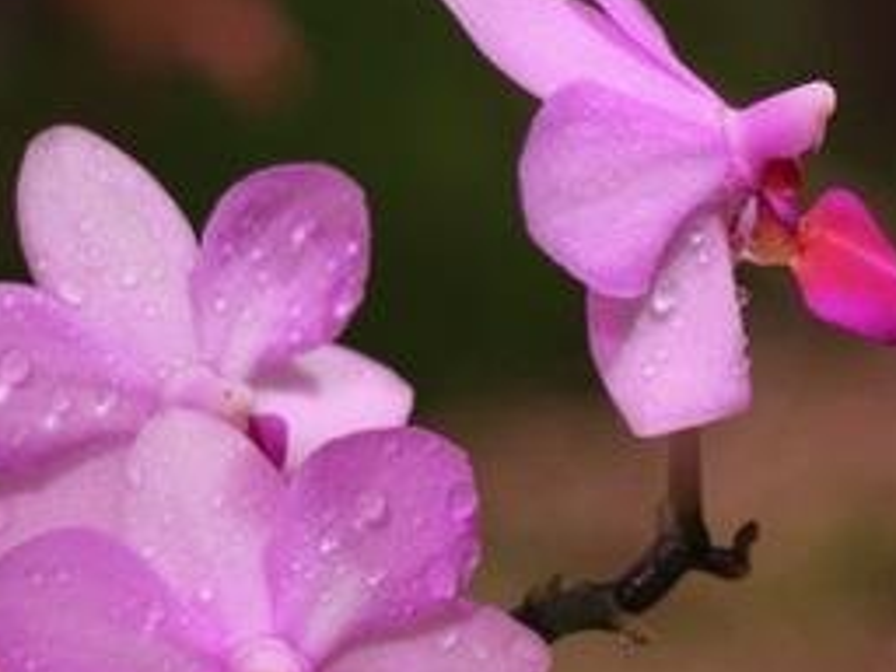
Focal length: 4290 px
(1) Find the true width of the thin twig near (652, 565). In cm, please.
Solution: Around 0.4 cm
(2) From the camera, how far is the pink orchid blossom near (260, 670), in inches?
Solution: Around 14.0 in
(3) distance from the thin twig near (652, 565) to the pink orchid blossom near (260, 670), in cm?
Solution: Around 4.0 cm
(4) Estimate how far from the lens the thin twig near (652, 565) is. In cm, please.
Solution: Around 37.8 cm
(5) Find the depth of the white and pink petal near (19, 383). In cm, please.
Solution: Around 36.6 cm
